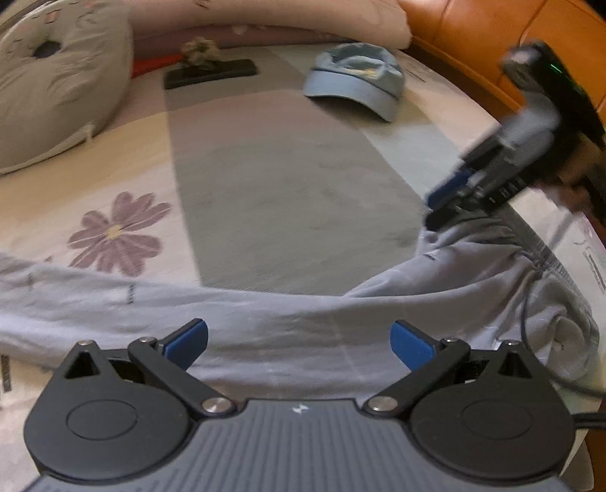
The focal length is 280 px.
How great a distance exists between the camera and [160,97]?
34.8 centimetres

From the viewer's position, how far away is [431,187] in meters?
0.309

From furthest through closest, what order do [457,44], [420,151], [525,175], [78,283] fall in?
1. [457,44]
2. [420,151]
3. [78,283]
4. [525,175]

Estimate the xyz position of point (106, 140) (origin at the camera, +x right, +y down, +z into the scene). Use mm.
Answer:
(-250, -147, 283)

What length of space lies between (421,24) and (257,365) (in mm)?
995

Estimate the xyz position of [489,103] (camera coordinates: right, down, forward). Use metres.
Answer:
(0.489, -0.391, 0.534)

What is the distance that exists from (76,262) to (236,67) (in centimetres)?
40.0

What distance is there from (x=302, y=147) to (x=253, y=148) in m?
0.055

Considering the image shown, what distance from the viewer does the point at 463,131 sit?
42.3 cm

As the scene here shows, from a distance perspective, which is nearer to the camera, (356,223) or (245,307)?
(245,307)

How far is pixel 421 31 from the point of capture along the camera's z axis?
623 mm

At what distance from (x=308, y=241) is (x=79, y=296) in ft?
0.666

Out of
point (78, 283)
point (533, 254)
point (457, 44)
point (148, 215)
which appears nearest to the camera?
point (78, 283)

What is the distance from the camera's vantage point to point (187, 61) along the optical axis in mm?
365

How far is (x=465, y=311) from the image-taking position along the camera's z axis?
0.710ft

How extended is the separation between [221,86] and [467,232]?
400 mm

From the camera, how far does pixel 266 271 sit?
0.218 m

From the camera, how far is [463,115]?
1.544 ft

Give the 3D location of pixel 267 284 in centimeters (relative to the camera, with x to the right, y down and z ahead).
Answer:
(-2.5, 2.3, 21.2)

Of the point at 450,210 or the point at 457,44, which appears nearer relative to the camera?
the point at 450,210

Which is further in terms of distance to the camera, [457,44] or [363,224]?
[457,44]

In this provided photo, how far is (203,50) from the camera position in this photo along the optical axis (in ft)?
1.182

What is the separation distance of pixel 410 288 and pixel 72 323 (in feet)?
0.911
